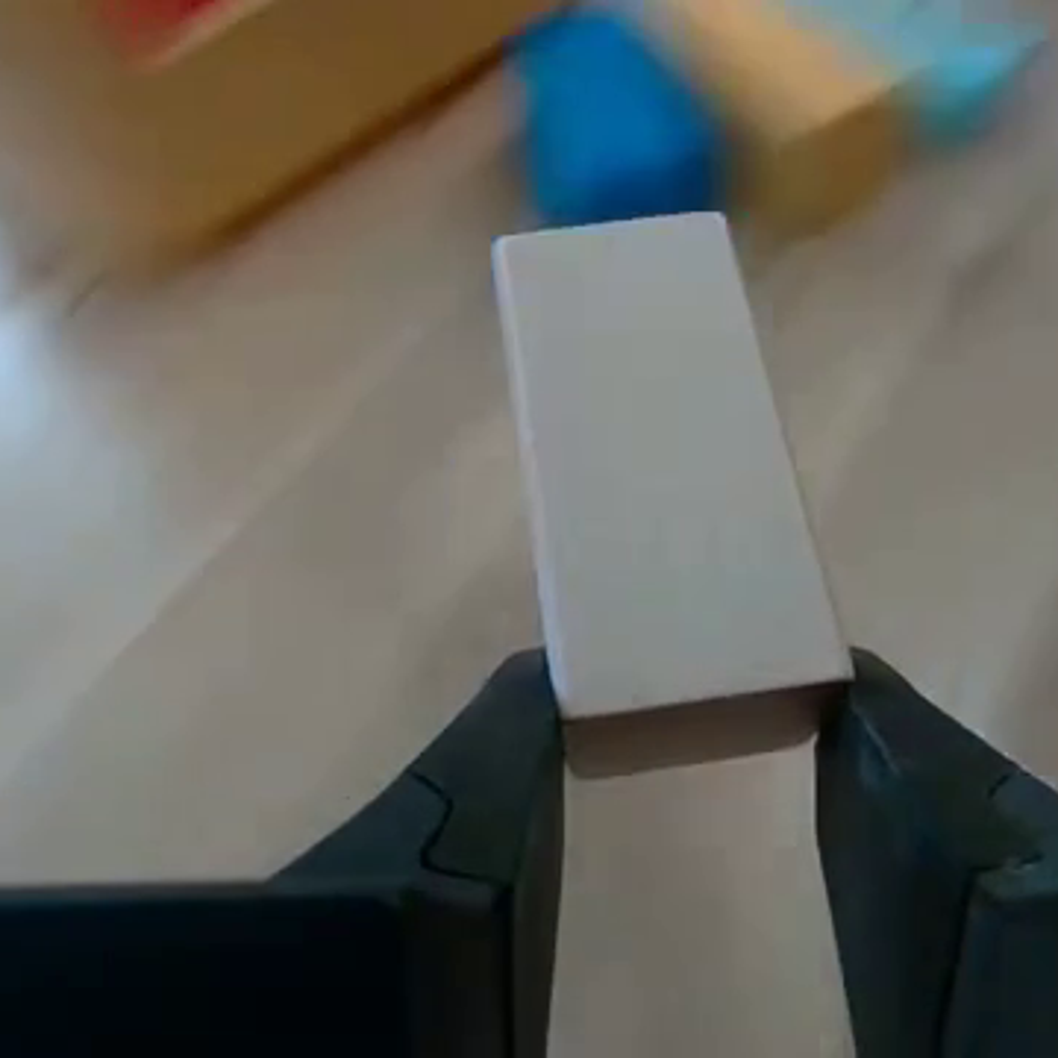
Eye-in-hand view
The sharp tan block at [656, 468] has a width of 29 millimetres.
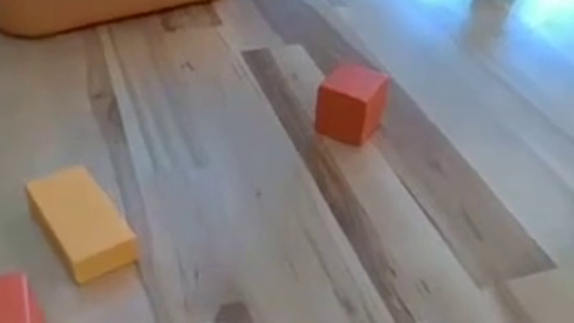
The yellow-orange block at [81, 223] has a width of 32 millimetres.
